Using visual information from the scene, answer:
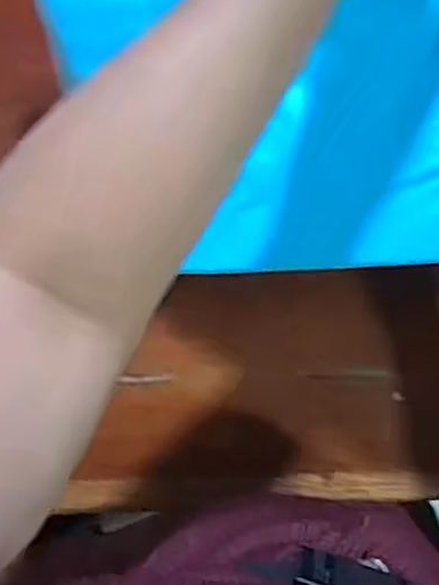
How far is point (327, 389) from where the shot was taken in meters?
0.48

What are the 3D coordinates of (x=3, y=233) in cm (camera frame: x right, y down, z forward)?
(-8.0, -2.3, 25.3)

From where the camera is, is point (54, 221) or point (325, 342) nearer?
point (54, 221)

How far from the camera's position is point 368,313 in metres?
0.48

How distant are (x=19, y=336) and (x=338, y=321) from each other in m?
0.29

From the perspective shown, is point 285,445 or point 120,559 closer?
point 120,559

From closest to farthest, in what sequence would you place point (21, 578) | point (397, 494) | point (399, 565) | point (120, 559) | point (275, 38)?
point (21, 578)
point (120, 559)
point (275, 38)
point (399, 565)
point (397, 494)

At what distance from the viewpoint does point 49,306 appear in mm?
252

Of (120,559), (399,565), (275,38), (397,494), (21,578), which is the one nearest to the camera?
(21,578)

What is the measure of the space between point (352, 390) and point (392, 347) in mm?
44

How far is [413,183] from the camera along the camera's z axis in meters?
0.37

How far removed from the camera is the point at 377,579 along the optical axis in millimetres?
322

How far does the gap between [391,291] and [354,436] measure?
0.11 metres

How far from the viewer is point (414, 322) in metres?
0.48

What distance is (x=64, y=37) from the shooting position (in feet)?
1.44

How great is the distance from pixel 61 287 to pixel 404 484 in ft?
1.02

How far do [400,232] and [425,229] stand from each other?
0.050ft

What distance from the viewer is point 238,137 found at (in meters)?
0.29

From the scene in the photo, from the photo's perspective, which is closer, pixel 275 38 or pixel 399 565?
pixel 275 38

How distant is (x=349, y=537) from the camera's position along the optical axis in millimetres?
348

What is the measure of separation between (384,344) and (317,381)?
0.06 metres

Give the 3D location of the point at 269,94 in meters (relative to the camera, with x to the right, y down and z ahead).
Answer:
(0.023, -0.090, 0.288)

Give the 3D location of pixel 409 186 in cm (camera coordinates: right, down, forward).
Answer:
(11.1, -6.2, 36.8)
